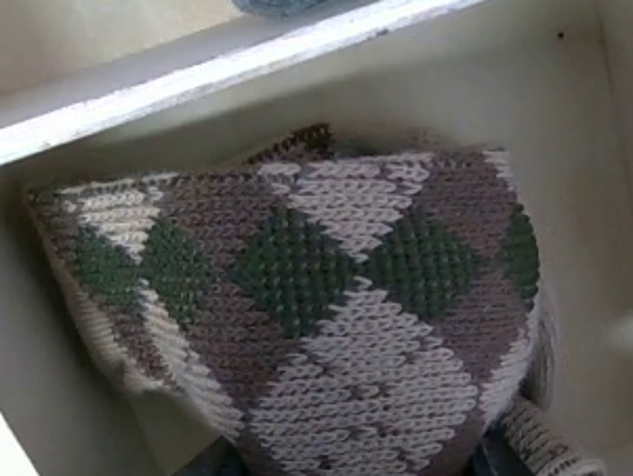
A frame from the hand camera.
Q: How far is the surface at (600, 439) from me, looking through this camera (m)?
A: Approximately 0.175 m.
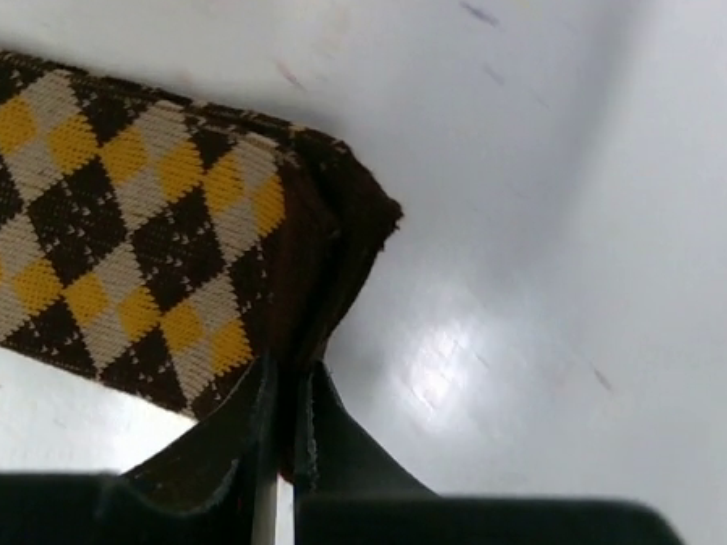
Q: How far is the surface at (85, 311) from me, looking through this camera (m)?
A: Approximately 0.163 m.
